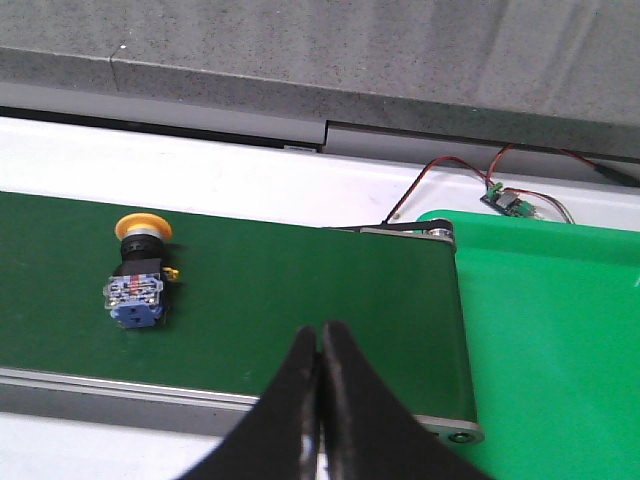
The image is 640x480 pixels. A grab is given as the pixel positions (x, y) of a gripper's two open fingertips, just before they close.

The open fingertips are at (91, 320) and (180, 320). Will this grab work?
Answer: Yes

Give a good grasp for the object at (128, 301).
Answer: [[99, 295], [185, 299]]

